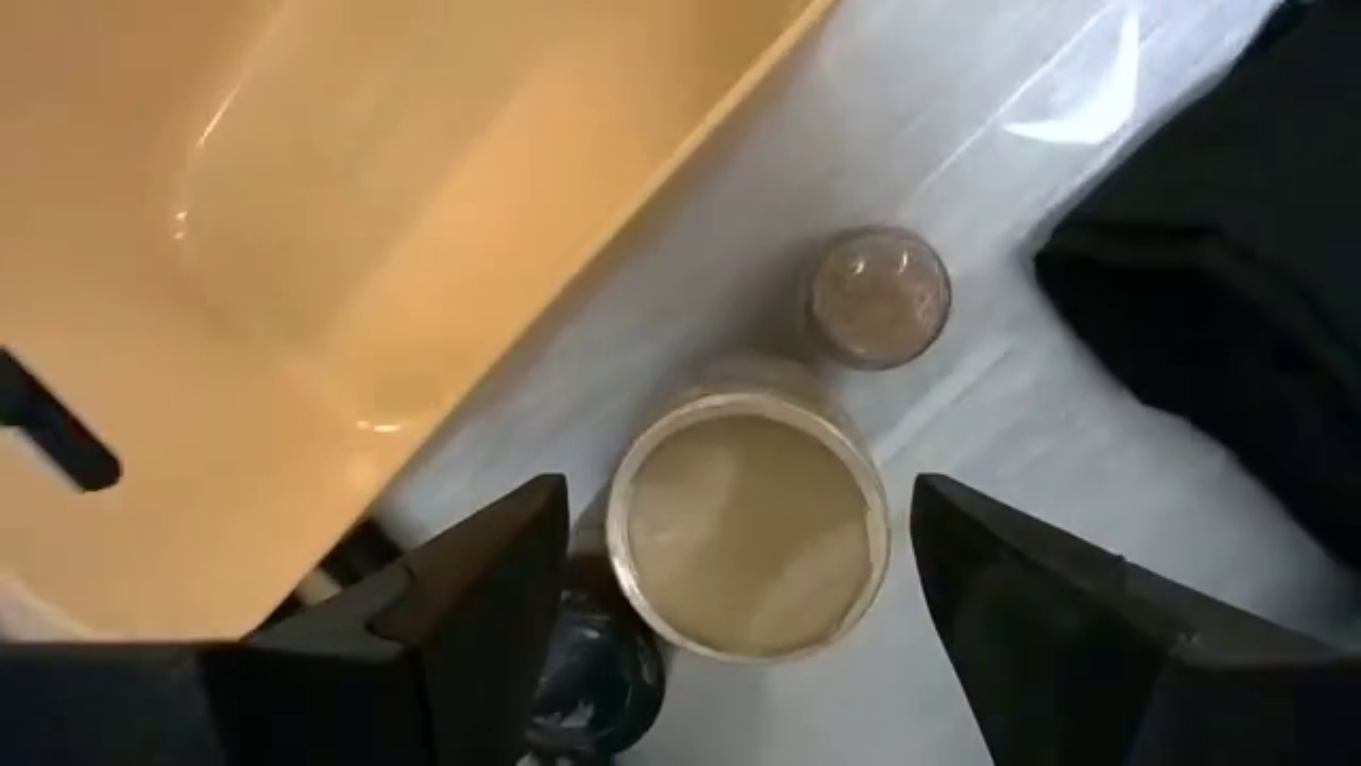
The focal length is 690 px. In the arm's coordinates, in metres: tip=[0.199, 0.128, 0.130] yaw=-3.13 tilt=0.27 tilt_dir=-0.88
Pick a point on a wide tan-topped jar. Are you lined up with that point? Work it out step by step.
Wide tan-topped jar: at (749, 530)
Going straight down, the gripper lands at: (763, 459)
Offset right in the picture ≈ -0.002 m
Offset up in the picture ≈ -0.016 m
Picture right, in the arm's axes = (cos(yaw), sin(yaw)) = (cos(-3.13), sin(-3.13)) = (-1.000, -0.012)
Picture up, in the arm's axes = (-sin(yaw), cos(yaw)) = (0.012, -1.000)
Move = offset right × picture right + offset up × picture up = -0.002 × (-1.000, -0.012) + (-0.016) × (0.012, -1.000) = (0.002, 0.016) m
New position = tip + move = (0.199, 0.128) + (0.002, 0.016) = (0.201, 0.144) m
Distance to move = √(0.002² + 0.016²) = 0.016 m
Lined up (within 0.02 m)? 0.016 < 0.02, so yes
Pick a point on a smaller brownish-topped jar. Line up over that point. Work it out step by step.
Smaller brownish-topped jar: at (877, 296)
Going straight down, the gripper lands at: (763, 459)
Offset right in the picture ≈ 0.026 m
Offset up in the picture ≈ 0.033 m
Picture right, in the arm's axes = (cos(yaw), sin(yaw)) = (cos(-3.13), sin(-3.13)) = (-1.000, -0.012)
Picture up, in the arm's axes = (-sin(yaw), cos(yaw)) = (0.012, -1.000)
Move = offset right × picture right + offset up × picture up = 0.026 × (-1.000, -0.012) + 0.033 × (0.012, -1.000) = (-0.026, -0.033) m
New position = tip + move = (0.199, 0.128) + (-0.026, -0.033) = (0.173, 0.095) m
Distance to move = √((-0.026)² + (-0.033)²) = 0.042 m
Lined up before moving (within 0.02 m)? 0.042 ≥ 0.02, so no
